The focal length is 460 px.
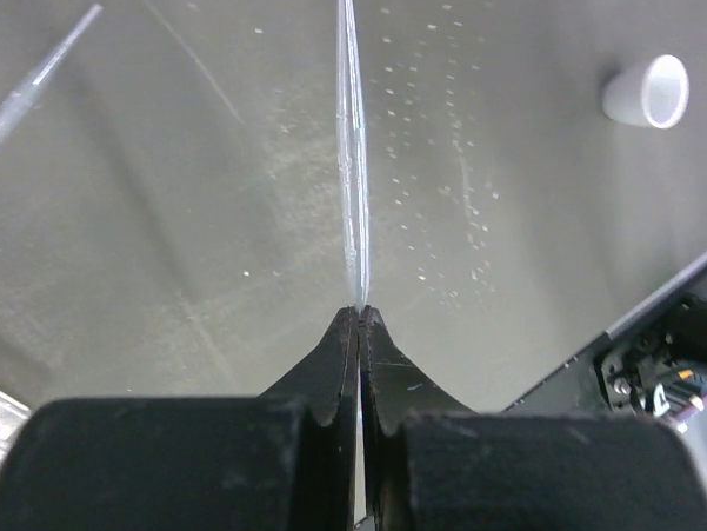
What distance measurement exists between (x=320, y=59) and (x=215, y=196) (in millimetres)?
90

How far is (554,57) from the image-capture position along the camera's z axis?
30.4cm

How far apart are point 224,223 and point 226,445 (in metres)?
0.214

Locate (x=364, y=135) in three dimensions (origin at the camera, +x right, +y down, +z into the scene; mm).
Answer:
(6, -74, 264)

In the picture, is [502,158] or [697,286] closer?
[502,158]

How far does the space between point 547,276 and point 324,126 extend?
20.3cm

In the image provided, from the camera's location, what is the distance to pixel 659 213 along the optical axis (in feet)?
1.258

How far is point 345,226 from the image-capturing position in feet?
0.871

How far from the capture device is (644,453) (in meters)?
0.031

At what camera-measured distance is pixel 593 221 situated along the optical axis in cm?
35.1

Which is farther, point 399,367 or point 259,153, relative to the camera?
point 259,153

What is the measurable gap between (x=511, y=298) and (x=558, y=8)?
0.647 ft

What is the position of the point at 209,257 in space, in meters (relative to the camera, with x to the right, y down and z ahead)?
(-0.074, -0.004, 0.236)

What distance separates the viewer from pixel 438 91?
27.3cm

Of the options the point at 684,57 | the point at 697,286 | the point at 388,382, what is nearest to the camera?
the point at 388,382

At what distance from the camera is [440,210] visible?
0.290m

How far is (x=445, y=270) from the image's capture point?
0.987ft

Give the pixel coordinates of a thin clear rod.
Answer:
(352,154)
